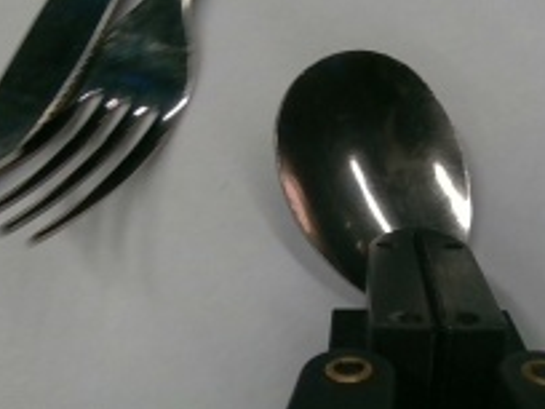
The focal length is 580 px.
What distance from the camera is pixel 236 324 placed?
0.109 meters

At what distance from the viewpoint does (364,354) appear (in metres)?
0.067

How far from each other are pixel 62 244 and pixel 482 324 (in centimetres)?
8.3

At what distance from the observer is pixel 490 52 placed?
0.422 ft

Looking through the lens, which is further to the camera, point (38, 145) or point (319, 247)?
point (38, 145)

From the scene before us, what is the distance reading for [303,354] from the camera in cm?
10.5

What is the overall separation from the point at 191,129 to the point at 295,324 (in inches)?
1.87

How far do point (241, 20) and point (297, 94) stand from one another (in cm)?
4.6

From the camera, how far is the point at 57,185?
123 mm

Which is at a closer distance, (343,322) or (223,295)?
(343,322)

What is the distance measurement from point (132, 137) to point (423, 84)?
0.061m

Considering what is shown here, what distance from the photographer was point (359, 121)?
0.321ft

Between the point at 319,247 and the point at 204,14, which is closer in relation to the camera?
the point at 319,247

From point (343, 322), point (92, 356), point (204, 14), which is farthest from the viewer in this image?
point (204, 14)

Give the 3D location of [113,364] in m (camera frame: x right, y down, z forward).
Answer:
(-0.028, 0.029, 0.108)

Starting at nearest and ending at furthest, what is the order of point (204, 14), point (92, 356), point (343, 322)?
point (343, 322) → point (92, 356) → point (204, 14)

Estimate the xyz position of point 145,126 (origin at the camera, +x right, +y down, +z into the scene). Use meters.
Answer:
(-0.026, -0.016, 0.126)

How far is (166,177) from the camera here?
0.123 m

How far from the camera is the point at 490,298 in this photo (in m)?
0.072

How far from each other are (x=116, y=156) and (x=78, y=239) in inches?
0.72

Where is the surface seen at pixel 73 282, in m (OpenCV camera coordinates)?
(-0.037, 0.015, 0.115)

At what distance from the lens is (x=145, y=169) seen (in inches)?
4.88

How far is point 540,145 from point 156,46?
85mm
